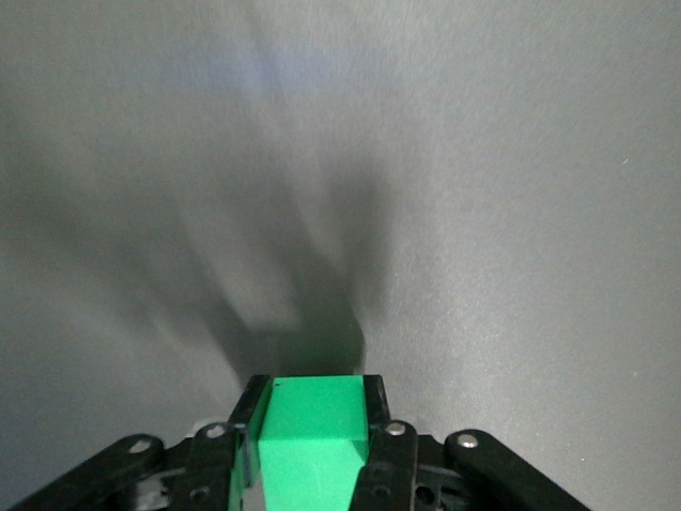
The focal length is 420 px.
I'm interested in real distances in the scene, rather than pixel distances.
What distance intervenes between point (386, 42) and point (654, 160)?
101mm

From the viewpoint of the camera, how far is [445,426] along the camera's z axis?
0.177 m

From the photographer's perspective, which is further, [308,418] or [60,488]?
[308,418]

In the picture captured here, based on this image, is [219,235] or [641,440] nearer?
[219,235]

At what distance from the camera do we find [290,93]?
0.432ft

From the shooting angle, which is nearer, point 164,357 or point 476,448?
point 476,448

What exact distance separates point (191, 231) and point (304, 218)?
1.56 inches

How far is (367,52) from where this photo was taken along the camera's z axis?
0.128 meters

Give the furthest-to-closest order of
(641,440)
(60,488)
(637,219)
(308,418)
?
(641,440) → (637,219) → (308,418) → (60,488)

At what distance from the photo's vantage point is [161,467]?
109mm

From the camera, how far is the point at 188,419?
0.172 m

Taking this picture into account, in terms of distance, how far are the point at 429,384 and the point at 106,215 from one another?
138 mm

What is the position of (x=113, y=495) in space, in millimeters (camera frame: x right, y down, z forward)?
(-53, 57, 96)

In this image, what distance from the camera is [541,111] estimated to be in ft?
0.445

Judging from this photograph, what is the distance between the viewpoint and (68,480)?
0.097 meters

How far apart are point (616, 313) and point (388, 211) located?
10.1cm

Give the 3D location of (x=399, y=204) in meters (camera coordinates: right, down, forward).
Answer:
(0.020, -0.018, 0.145)

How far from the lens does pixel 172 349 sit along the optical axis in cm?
16.1

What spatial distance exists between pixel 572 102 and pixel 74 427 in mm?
227

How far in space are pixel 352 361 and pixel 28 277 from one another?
0.406 feet

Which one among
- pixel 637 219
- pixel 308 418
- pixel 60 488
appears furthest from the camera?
pixel 637 219

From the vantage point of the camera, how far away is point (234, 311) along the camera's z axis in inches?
6.14

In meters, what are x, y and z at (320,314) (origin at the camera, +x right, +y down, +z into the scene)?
(-0.008, 0.023, 0.157)
